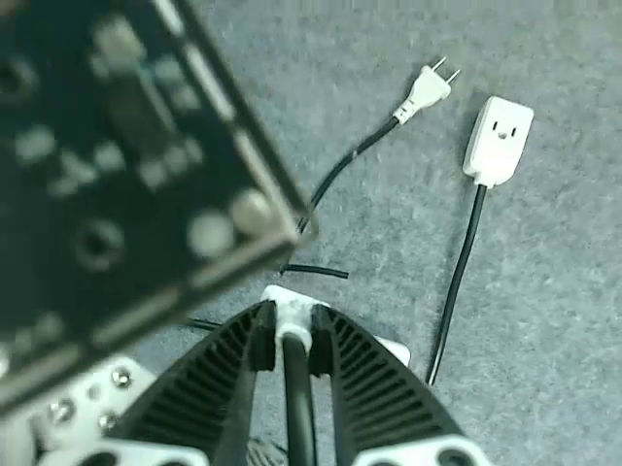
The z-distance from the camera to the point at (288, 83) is 11.6 inches.
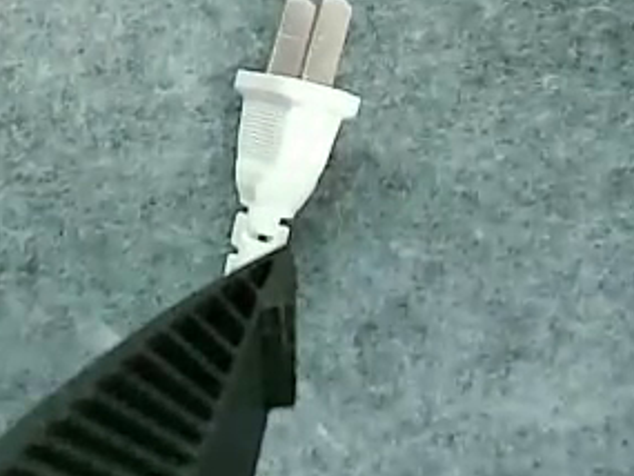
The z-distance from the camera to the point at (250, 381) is 4.5 inches.
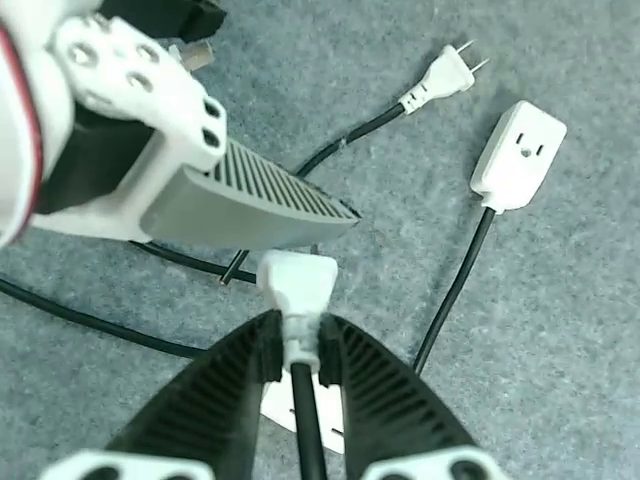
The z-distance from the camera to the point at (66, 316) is 8.4 inches.
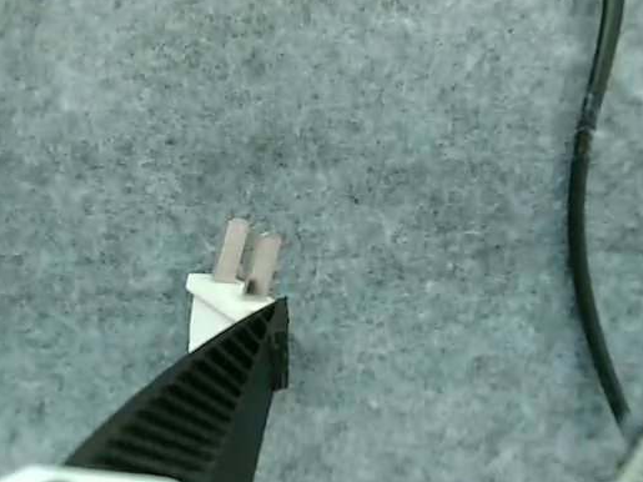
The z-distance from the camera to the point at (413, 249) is 5.2 inches.
